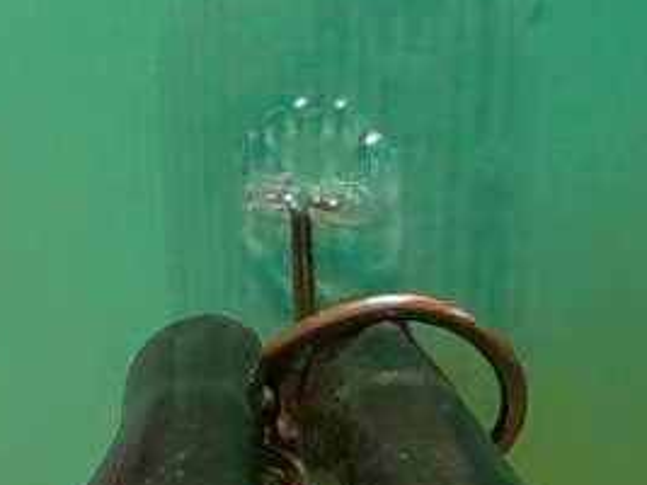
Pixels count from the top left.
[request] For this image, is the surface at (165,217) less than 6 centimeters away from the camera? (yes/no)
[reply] no
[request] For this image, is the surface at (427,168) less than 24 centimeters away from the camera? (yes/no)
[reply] yes
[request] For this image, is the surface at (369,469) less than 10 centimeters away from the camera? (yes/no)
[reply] yes
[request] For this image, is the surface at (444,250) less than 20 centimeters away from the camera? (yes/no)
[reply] yes
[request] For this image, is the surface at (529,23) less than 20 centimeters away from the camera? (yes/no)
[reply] yes
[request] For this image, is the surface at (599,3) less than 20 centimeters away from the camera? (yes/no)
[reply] yes
